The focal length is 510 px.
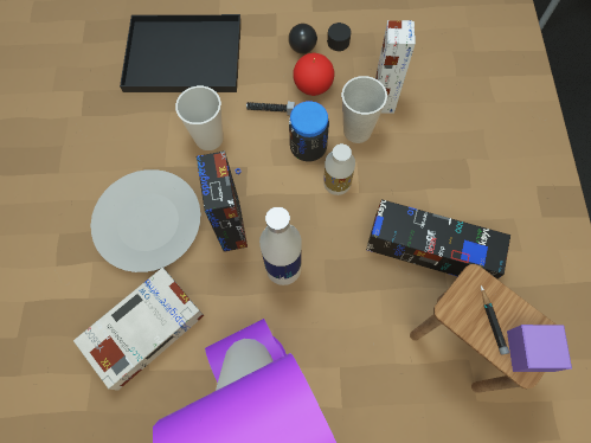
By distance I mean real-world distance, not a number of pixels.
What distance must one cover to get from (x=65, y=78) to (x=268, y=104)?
41.1 centimetres

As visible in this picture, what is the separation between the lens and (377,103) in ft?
2.933

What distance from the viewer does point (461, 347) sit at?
0.816 metres

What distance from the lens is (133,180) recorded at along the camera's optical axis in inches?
35.82

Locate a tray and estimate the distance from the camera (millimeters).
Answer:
(181, 52), 1022 millimeters

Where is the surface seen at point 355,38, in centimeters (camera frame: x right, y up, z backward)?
(12.2, 36.9, -103.3)

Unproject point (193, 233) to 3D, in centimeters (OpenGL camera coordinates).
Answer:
(-17.3, -2.1, -87.0)

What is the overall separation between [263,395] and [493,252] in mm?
609

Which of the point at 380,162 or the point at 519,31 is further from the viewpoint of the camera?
the point at 519,31

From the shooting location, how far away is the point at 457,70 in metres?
1.002

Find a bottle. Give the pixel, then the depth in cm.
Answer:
[281, 248], 70.2 cm

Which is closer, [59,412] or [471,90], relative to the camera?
[59,412]

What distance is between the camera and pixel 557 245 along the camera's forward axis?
0.873m

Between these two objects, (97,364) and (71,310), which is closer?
(97,364)

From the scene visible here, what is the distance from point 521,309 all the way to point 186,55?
764 millimetres

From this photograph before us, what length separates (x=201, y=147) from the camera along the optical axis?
93.6cm

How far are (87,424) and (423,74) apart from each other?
2.790ft

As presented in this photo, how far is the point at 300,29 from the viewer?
38.30 inches

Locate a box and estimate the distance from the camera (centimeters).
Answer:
[394,59], 82.5 centimeters

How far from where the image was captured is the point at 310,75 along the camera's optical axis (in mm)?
924
